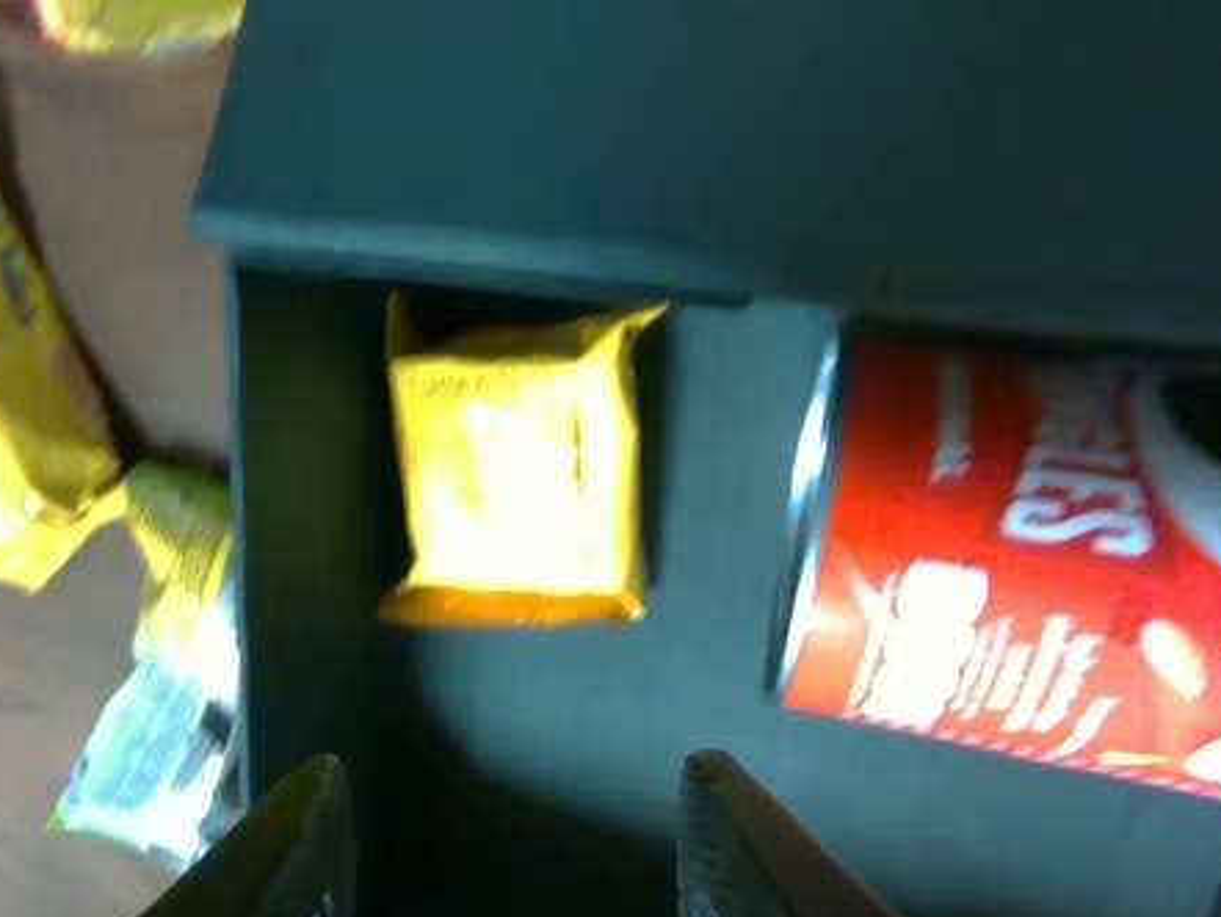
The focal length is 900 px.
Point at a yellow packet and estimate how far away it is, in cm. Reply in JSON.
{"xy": [515, 399], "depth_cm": 17.4}
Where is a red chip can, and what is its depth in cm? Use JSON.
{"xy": [1092, 597], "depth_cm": 12.0}
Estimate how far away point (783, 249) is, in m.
0.108
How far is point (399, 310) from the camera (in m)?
0.184
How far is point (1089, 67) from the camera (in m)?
0.104
